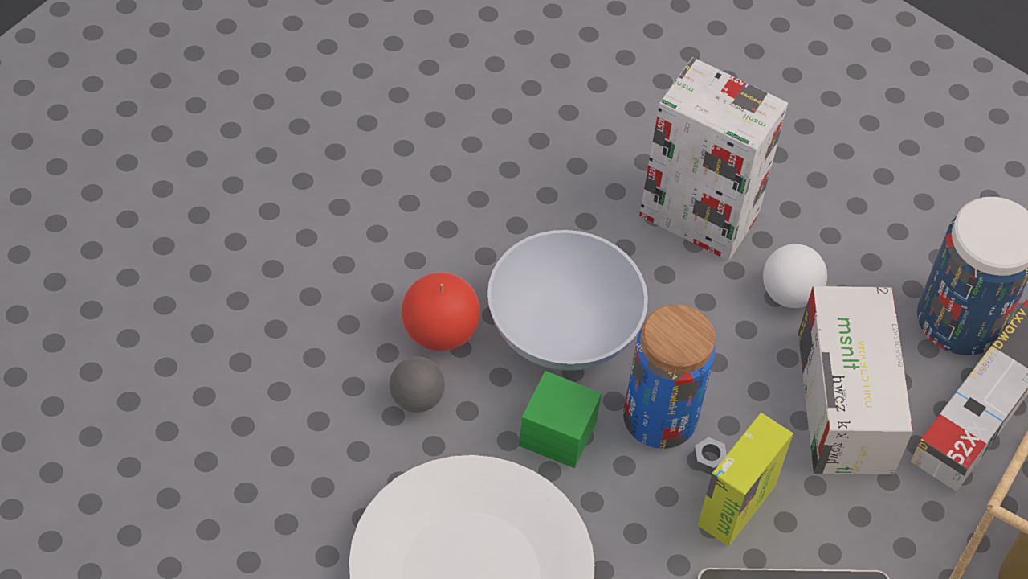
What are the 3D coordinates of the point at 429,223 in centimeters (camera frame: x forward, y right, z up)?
(186.0, -7.7, 6.0)

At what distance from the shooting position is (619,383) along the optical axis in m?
1.776

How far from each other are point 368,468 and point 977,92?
0.718 meters

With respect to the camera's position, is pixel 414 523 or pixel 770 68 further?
pixel 770 68

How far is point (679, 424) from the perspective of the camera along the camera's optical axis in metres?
1.704

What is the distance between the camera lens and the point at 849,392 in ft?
5.560

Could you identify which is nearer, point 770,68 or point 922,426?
point 922,426

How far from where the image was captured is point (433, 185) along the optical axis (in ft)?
6.181

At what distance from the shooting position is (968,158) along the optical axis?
1.935 meters

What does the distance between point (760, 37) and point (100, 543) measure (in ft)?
2.666

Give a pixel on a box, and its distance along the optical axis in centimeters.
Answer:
(711, 158), 175.7 centimeters

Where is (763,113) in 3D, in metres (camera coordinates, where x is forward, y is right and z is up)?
(1.738, 0.213, 0.150)

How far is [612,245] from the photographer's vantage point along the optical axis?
5.891 ft

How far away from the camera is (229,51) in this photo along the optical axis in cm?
195.9

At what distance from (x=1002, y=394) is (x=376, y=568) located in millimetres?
555

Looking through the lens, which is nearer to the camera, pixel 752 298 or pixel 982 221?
pixel 982 221

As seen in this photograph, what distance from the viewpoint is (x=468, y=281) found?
1827 mm

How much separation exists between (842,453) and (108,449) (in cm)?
61.6

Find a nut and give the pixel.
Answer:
[711, 448]
